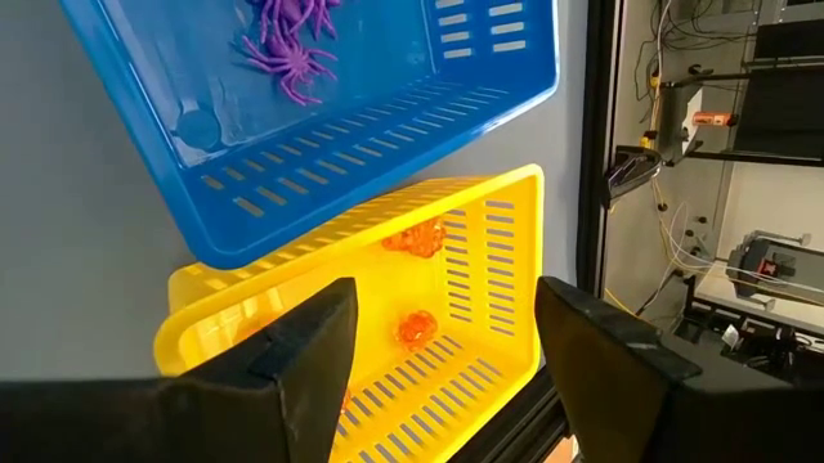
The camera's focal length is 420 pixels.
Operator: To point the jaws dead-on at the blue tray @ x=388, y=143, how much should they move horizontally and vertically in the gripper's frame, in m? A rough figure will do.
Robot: 0.02 to the left, then 0.03 up
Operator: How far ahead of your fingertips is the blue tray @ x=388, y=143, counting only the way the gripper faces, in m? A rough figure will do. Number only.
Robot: 0.04
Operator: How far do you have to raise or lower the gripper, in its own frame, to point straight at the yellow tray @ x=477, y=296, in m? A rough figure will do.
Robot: 0.05 down
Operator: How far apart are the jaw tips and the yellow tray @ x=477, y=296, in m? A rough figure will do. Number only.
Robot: 0.12
